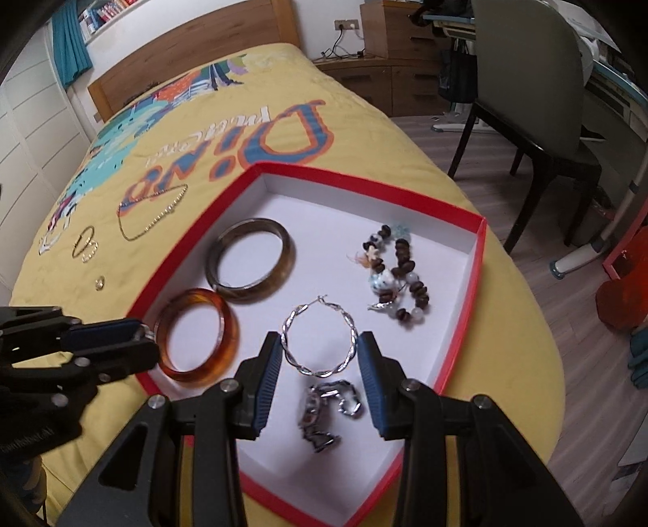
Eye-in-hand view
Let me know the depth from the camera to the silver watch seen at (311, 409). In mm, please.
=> 125
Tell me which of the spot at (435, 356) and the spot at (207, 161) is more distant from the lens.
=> spot at (207, 161)
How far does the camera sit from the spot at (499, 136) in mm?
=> 1117
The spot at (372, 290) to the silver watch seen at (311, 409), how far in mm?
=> 85
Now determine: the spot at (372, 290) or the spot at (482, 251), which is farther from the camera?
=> spot at (372, 290)
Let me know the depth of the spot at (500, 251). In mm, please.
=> 178
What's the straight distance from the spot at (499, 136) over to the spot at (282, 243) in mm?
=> 1728
